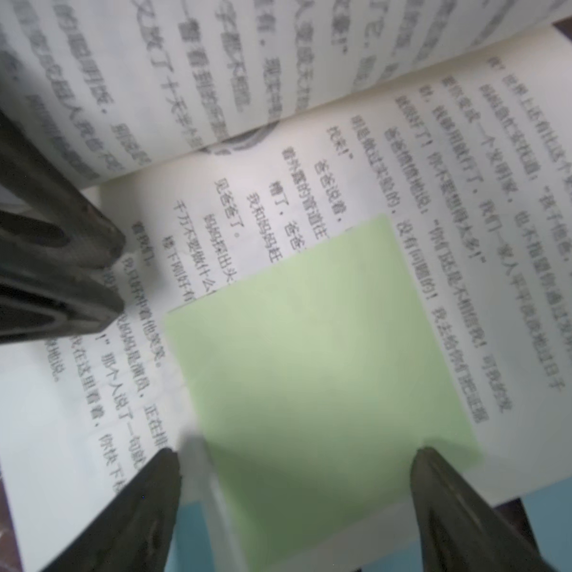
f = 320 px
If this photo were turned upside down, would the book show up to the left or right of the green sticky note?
Left.

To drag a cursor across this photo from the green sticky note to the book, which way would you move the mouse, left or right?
Right.

